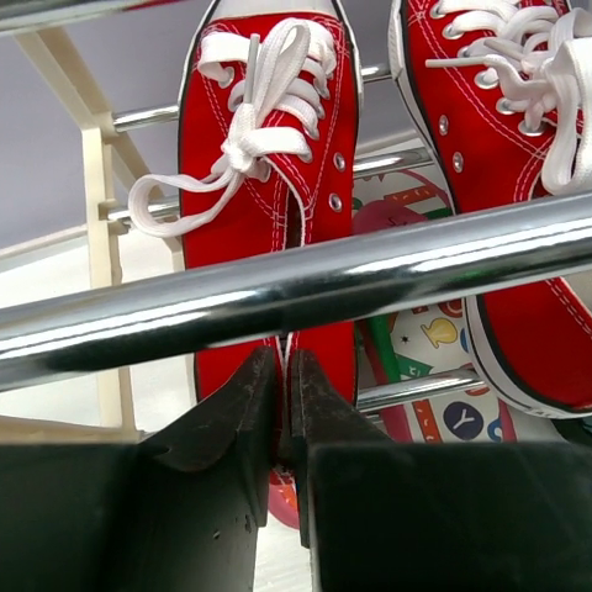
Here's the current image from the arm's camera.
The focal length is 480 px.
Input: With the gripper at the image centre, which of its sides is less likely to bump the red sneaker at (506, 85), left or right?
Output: left
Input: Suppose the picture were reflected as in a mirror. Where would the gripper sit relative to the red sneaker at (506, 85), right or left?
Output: right
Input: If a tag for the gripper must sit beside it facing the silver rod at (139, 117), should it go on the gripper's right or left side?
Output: left
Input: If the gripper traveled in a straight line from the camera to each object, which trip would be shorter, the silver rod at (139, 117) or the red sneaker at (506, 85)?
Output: the red sneaker
